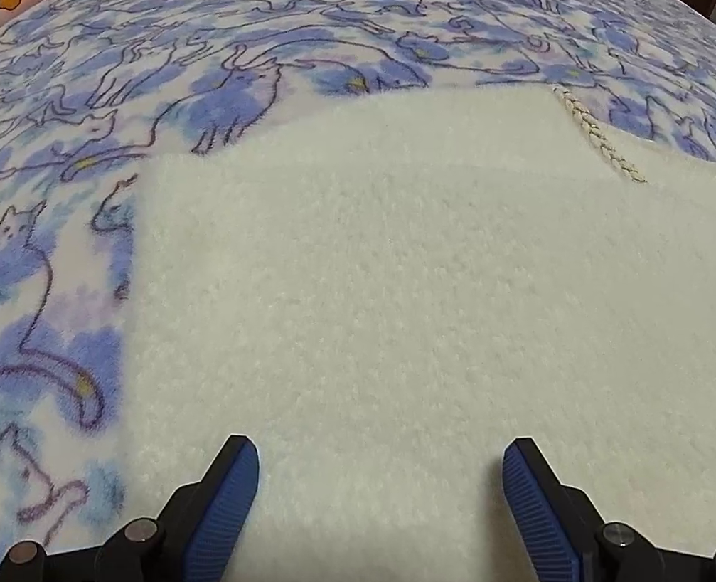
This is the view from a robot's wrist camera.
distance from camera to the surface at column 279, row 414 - 12 cm.
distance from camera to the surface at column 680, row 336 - 14 cm.
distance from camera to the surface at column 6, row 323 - 15 cm.
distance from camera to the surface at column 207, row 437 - 11 cm.
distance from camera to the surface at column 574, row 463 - 12 cm.
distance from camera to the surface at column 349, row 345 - 14 cm.
